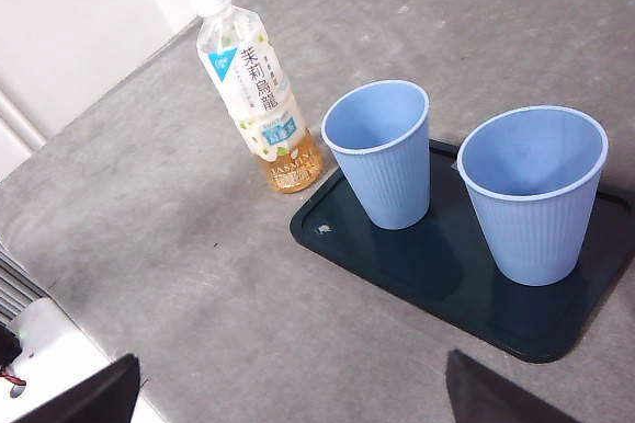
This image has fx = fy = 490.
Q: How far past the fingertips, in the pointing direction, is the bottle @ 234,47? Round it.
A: About 32 centimetres.
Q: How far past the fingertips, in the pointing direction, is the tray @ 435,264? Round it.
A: About 27 centimetres.
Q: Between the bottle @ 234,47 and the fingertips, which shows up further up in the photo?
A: The bottle @ 234,47.
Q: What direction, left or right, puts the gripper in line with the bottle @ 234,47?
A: Left.
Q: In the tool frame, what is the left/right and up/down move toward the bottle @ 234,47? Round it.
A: 5 centimetres left / 8 centimetres up.
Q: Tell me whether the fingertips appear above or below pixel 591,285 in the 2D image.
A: Below.
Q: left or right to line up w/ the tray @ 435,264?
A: Right.
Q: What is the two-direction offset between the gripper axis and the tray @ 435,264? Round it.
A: 12 centimetres right / 9 centimetres down.
